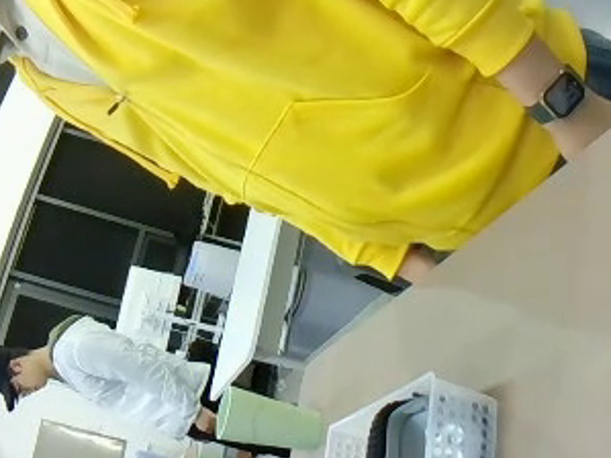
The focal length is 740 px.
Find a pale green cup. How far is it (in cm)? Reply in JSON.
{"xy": [256, 420], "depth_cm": 111.8}
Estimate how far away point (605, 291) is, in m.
0.563
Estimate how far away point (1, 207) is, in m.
4.706
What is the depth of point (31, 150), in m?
4.861
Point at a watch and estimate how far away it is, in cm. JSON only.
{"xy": [565, 95], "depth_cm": 68.7}
